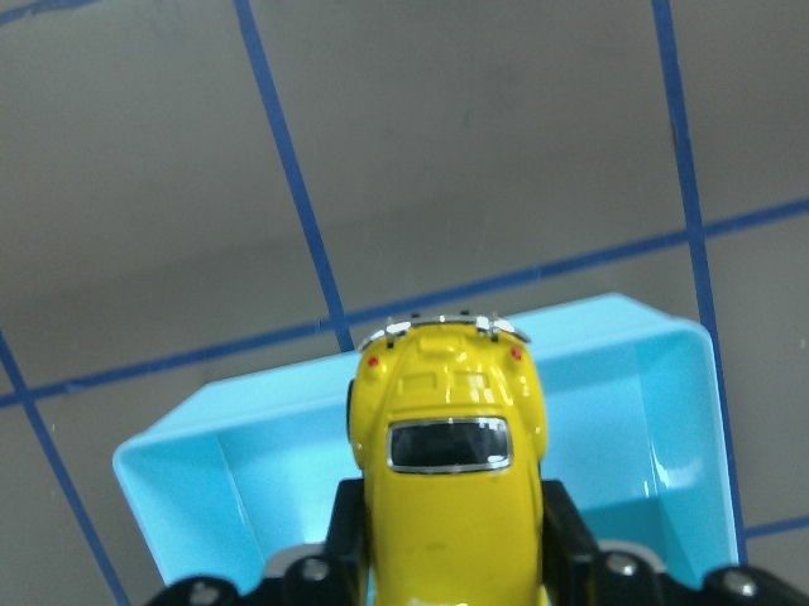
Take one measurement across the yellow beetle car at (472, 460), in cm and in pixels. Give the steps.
Real span ≈ 4.5 cm
Endpoints: (355, 460), (540, 460)
Apparent span = 540 - 355 = 185 px
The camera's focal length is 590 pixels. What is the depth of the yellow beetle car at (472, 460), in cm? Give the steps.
Depth = focal length * real span / apparent span = 590 * 4.5 / 185 = 14.4 cm
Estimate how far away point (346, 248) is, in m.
0.386
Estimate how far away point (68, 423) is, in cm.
43.1
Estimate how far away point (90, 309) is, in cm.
40.7
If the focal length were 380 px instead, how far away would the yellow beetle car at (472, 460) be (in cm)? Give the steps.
Depth = focal length * real span / apparent span = 380 * 4.5 / 185 = 9.2 cm
